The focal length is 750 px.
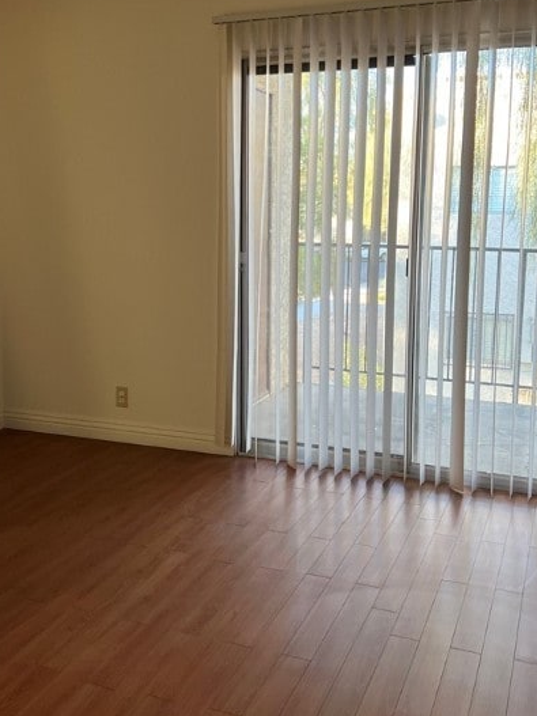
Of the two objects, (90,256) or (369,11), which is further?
(90,256)

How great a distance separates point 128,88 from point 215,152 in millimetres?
644

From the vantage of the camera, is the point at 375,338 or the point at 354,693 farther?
the point at 375,338

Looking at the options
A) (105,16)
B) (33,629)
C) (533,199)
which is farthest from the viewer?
(105,16)

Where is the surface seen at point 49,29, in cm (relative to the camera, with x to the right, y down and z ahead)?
(-126, -189, 417)

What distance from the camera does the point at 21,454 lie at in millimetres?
4247

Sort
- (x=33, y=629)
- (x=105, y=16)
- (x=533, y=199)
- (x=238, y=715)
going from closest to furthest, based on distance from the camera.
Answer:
(x=238, y=715), (x=33, y=629), (x=533, y=199), (x=105, y=16)

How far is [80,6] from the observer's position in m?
4.08

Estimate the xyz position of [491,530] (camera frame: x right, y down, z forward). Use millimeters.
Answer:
(955, 736, 3313)

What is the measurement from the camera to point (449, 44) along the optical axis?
3.46m

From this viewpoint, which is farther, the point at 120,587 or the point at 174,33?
the point at 174,33

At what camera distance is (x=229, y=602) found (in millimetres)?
2710

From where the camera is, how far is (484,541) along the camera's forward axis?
3.21 m

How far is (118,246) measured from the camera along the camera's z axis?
14.0 feet

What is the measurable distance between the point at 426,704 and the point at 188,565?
1.10m

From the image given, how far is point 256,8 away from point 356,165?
3.26ft

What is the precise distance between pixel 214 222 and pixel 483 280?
145 cm

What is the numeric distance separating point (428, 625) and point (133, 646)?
0.97 m

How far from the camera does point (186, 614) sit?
2629 millimetres

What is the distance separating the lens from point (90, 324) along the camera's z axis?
14.6ft

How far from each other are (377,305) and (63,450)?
1.98m

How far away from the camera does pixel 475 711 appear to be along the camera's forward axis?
2172 millimetres

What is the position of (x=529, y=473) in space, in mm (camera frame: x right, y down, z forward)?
(1239, 544, 3654)
